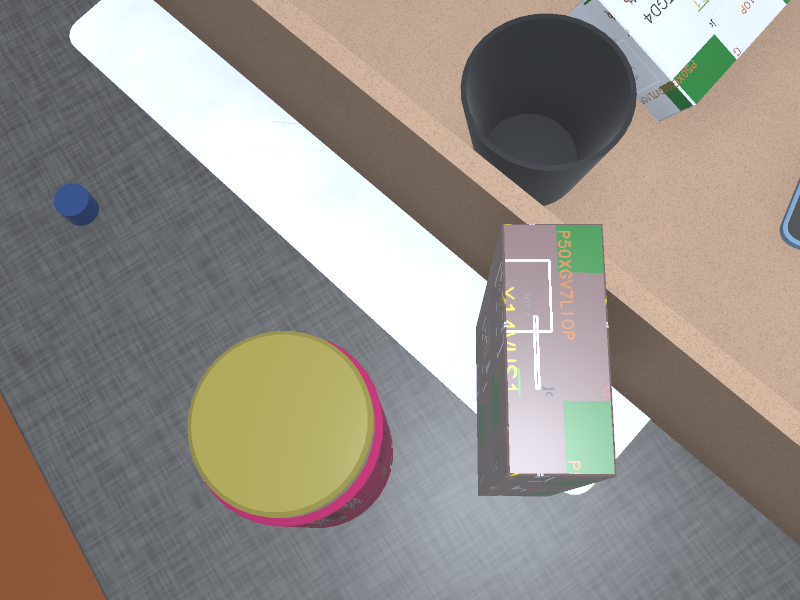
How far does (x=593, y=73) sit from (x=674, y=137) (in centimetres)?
8.4

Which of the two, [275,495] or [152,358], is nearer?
[275,495]

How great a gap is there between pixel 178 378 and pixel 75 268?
0.095m

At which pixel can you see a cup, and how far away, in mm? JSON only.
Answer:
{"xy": [547, 101], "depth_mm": 506}

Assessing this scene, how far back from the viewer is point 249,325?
0.496m

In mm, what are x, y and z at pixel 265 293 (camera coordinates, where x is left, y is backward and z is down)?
(80, -501, -4)

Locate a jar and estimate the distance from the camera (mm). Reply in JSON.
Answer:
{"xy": [290, 432], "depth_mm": 335}

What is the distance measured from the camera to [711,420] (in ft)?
1.326

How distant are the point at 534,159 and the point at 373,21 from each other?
14.0cm

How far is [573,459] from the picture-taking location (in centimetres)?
29.9

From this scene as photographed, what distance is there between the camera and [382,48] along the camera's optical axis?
0.539m

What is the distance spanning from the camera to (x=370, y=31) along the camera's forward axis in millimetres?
542

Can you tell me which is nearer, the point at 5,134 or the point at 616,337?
the point at 616,337

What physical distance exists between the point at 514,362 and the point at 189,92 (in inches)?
12.82

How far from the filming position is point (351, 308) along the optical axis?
0.497m

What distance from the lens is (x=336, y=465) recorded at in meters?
0.332

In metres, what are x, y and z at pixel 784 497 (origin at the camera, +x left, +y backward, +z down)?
(-0.188, -0.413, 0.097)

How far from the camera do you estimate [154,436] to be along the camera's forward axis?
0.480 metres

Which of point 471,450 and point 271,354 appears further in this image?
point 471,450
